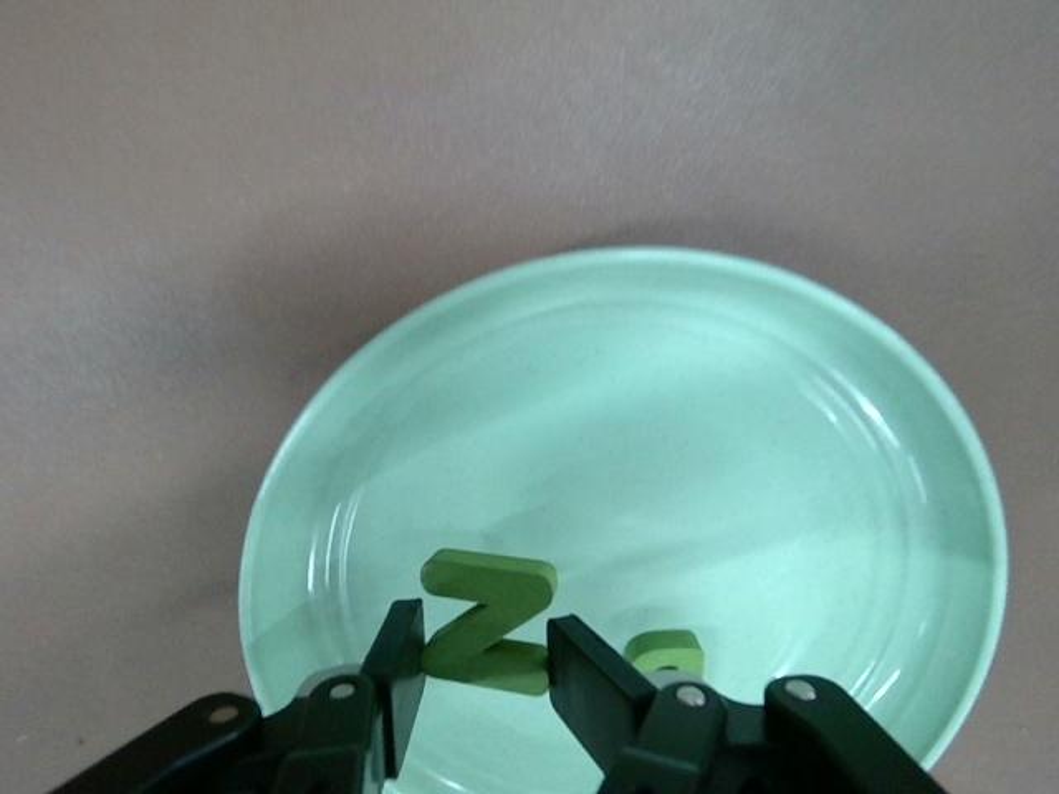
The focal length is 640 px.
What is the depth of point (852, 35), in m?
0.150
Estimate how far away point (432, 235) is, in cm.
16.3
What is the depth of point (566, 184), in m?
0.159
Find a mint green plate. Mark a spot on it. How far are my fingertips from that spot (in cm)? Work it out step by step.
Where the fingertips would meet: at (491, 632), depth ≈ 16.4 cm
Mint green plate: at (733, 462), depth ≈ 17.7 cm
Ahead = object depth − fingertip depth = 17.7 − 16.4 = 1.3 cm
Right of the fingertips ≈ 6.6 cm
Down from the fingertips ≈ -4.2 cm
Distance = √(ahead² + right² + down²) = √(1.3² + 6.6² + (-4.2)²) = 7.9 cm
